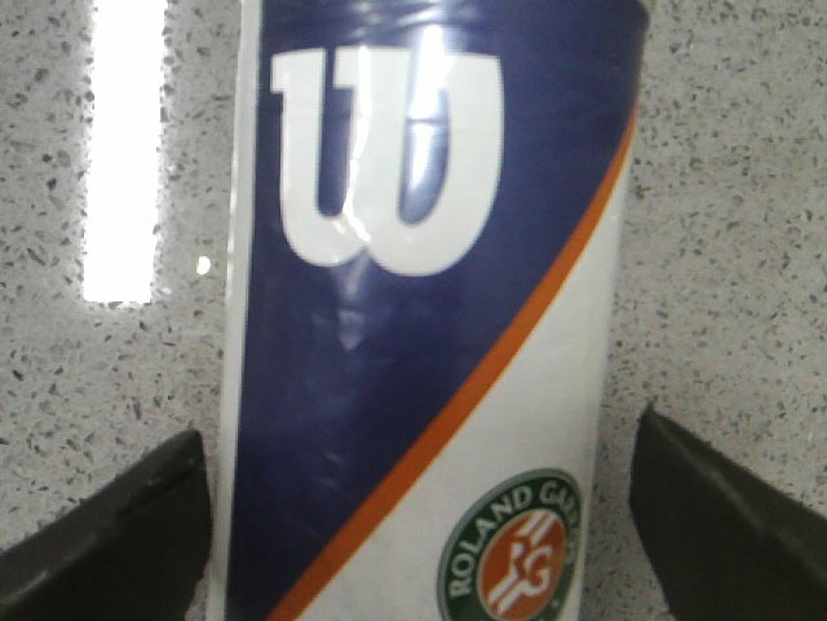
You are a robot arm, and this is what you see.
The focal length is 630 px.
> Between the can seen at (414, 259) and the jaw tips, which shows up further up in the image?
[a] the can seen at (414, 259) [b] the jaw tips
a
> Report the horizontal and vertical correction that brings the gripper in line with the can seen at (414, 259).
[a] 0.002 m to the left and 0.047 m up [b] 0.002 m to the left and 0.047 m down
a
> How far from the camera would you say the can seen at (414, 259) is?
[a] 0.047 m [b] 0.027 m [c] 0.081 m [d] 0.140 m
c
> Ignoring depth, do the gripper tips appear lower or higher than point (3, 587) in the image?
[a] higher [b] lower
a
